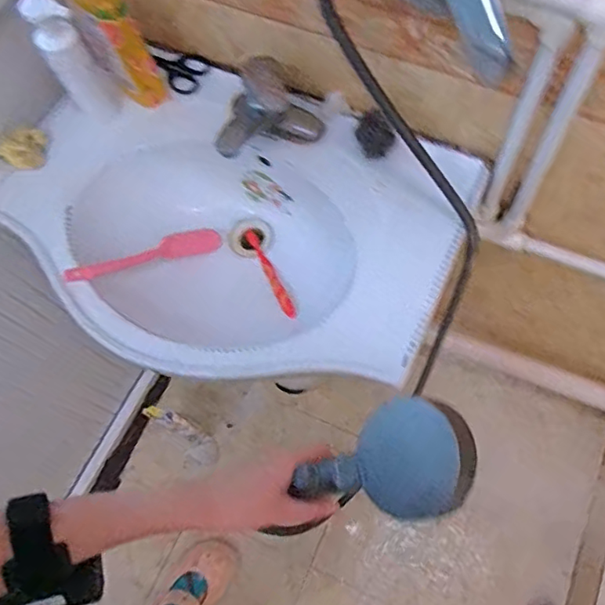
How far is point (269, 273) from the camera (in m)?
0.768
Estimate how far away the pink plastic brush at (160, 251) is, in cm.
73.7
